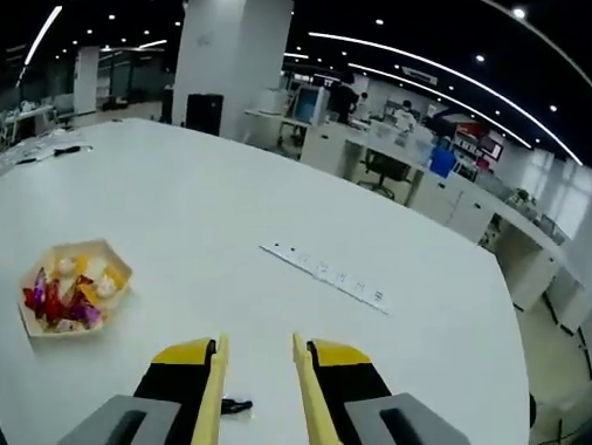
What's the camera's distance to the pillar at 233,52? 2.22 m.
Distance, the spot at 269,293 to the pillar at 233,52? 2.79 m.
How far do you reckon the spot at 453,202 is from the spot at 246,138? 2.46 m.
If you measured straight from the spot at 319,169 to the spot at 370,280 with a ruler, what would you get? 2.02 m.
How far away does the spot at 269,293 sit from the point where this was shot? 0.40 m.
Which is nearer to us in this shot, the spot at 370,280 or the spot at 325,63? The spot at 370,280.
Does the camera see the spot at 453,202 at a greater distance than the spot at 319,169? No.
